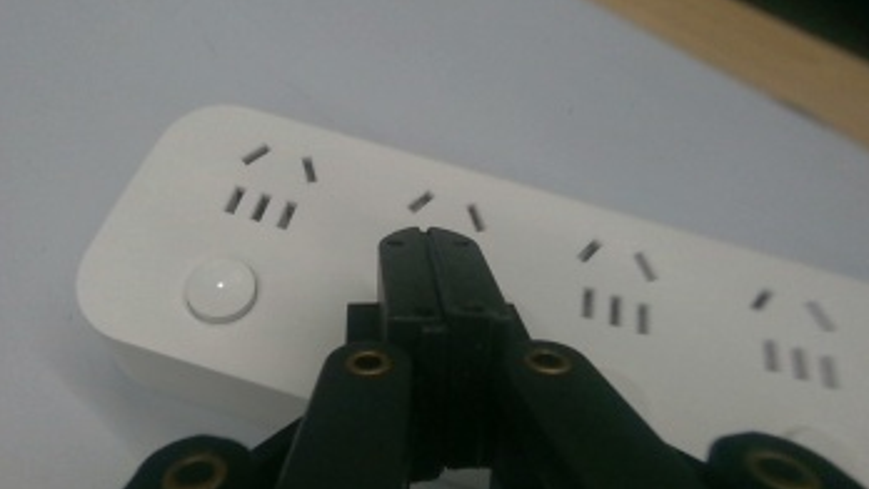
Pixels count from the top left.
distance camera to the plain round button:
111 mm.
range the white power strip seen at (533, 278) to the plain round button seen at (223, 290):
68 mm.
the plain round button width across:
14 mm.
